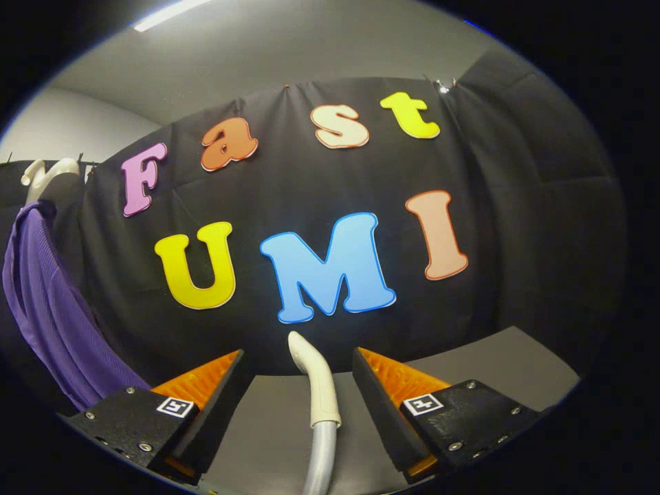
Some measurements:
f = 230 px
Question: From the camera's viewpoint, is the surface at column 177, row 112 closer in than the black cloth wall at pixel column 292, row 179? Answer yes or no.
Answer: no

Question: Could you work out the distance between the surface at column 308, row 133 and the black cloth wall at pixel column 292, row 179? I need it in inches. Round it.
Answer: about 8 in

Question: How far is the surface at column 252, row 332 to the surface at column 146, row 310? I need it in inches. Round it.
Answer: about 17 in

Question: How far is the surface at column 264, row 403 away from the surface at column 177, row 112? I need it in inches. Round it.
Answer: about 124 in

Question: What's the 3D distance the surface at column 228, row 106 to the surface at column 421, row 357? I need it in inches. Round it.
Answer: about 52 in

